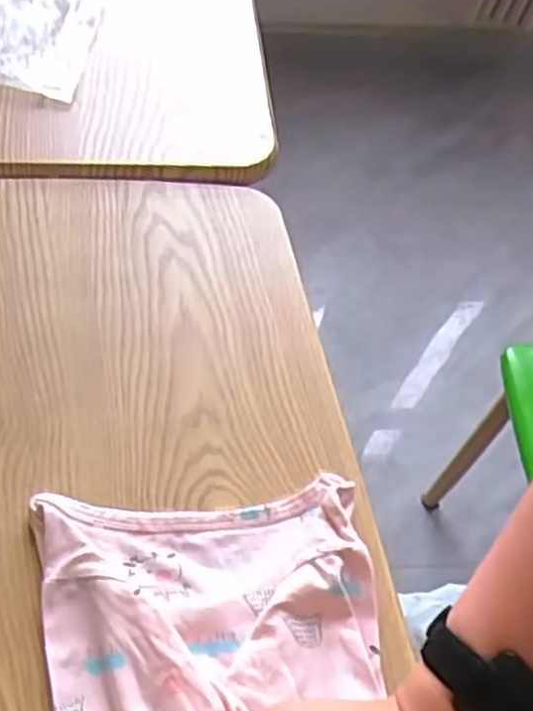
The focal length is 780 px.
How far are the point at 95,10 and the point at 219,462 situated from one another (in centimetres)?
46.3

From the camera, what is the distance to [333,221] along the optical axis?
168.1cm

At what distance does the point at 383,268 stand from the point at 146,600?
51.01 inches

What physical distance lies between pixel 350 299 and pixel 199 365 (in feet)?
3.564

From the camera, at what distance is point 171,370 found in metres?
0.547

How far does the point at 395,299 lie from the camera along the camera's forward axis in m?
1.639

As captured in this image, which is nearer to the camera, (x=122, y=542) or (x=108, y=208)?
(x=122, y=542)

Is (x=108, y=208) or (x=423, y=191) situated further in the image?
(x=423, y=191)

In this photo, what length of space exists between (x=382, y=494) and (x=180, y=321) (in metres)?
0.890

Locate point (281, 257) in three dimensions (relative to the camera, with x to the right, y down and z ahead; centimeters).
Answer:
(1.0, -7.5, 62.9)

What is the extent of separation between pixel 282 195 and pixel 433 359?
0.460 meters

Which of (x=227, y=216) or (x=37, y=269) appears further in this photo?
(x=227, y=216)

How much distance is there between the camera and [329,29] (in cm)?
197.0

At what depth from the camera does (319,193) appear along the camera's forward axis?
171.1 centimetres

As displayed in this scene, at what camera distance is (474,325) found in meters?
1.641

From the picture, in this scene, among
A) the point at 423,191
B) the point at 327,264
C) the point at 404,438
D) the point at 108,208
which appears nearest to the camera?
the point at 108,208

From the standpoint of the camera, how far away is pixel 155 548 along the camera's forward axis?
0.470 meters

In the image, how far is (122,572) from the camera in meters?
0.459

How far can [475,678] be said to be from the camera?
34.0 centimetres

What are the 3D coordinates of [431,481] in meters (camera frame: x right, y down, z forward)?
(0.279, 0.220, 1.383)

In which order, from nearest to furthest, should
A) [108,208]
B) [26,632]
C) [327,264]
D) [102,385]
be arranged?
1. [26,632]
2. [102,385]
3. [108,208]
4. [327,264]

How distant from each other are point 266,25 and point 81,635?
175.9cm

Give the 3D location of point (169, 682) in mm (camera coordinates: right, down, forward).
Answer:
(-53, 179, 412)
